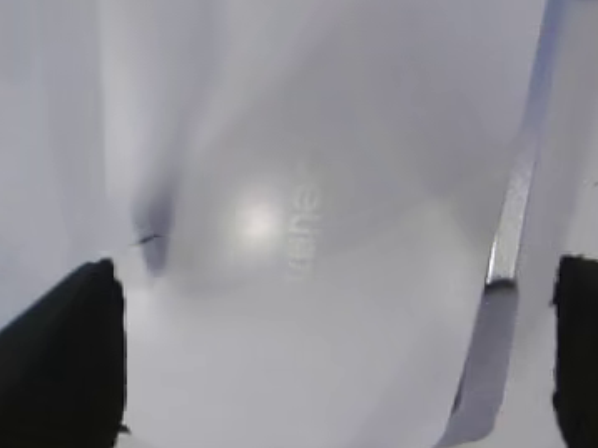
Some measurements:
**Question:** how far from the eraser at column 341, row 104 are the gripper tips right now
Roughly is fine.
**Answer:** 0.03 m.

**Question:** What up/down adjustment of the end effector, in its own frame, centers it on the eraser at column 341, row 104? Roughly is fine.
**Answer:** Up by 0.03 m.

